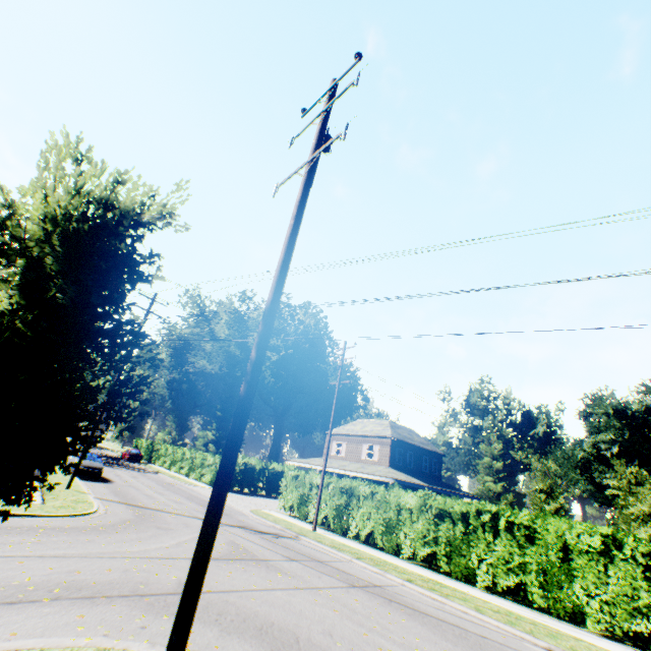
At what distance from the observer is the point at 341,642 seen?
692 centimetres

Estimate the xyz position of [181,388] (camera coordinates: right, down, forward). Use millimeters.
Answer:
(-32031, 13922, 72438)

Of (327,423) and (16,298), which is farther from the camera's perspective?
(327,423)

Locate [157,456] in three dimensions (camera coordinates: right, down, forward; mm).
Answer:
(-24017, 18648, 46438)

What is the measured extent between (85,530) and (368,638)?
9.80 metres

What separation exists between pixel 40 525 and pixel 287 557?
27.8 feet

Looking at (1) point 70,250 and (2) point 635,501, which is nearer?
(1) point 70,250

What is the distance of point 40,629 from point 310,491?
62.7ft

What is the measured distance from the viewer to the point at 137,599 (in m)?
7.03

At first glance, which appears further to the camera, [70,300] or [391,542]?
[391,542]

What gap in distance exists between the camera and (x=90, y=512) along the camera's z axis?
13195mm

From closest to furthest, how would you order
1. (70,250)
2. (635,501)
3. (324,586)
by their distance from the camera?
(70,250), (324,586), (635,501)

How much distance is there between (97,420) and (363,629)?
25.8 feet

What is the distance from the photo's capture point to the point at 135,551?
9930 millimetres

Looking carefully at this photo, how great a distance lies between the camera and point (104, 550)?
9.49m

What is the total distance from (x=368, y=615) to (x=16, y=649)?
24.5ft

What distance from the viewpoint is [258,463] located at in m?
35.0

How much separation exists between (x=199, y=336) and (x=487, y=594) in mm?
67601

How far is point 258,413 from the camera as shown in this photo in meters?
75.6

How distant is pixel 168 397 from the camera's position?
67.7 metres

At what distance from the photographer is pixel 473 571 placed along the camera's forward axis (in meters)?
13.9

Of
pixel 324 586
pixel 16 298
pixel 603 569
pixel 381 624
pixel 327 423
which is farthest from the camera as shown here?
pixel 327 423

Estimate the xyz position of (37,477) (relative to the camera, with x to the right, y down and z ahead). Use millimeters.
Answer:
(-3402, 1794, 3840)
